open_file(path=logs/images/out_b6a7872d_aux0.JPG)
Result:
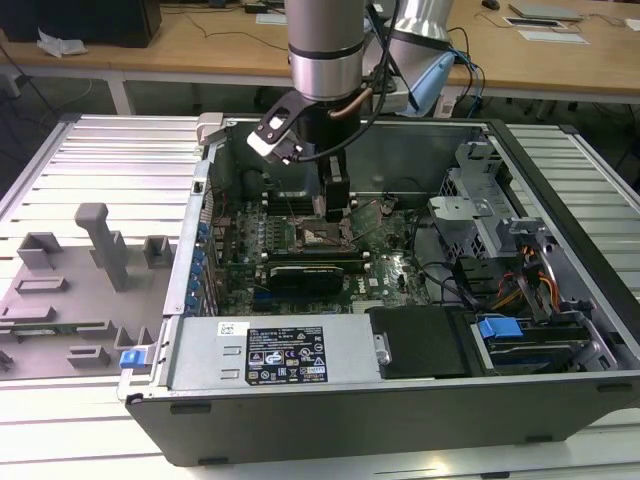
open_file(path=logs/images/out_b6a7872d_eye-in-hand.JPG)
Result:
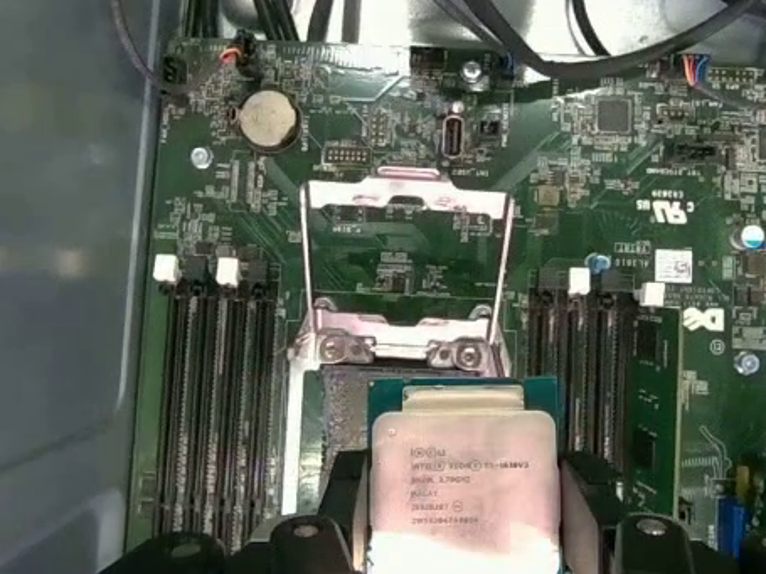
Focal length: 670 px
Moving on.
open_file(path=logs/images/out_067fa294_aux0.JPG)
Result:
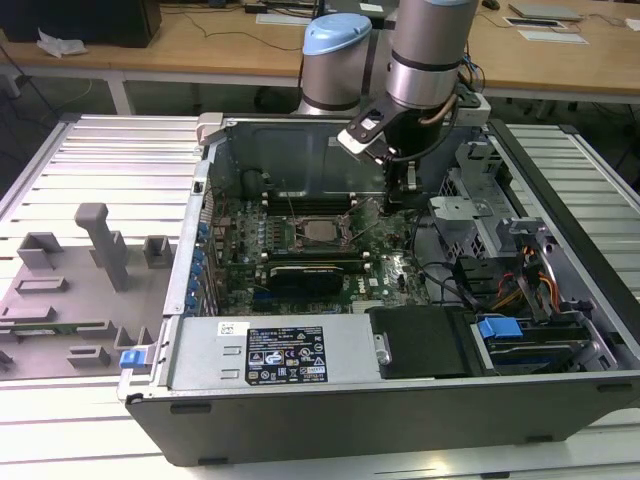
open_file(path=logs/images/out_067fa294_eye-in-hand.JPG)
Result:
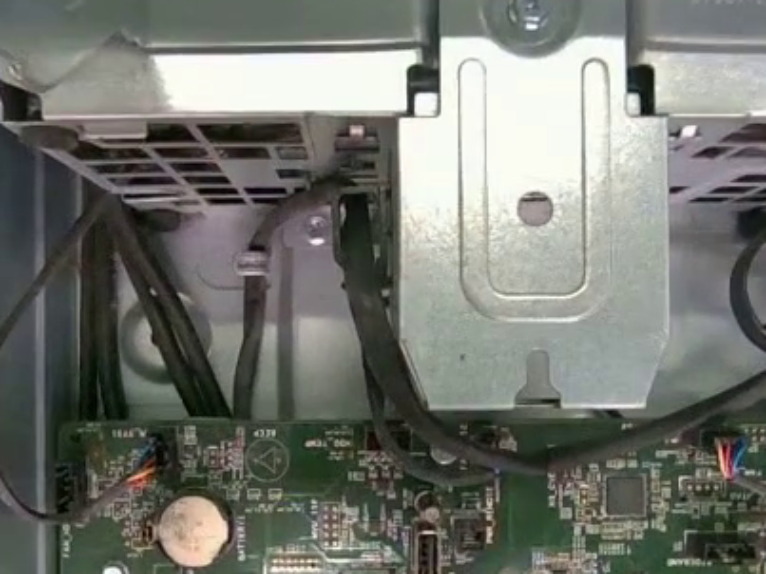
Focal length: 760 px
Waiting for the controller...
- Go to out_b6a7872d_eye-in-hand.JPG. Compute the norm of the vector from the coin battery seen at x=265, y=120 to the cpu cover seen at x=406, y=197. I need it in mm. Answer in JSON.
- {"answer_mm": 56}
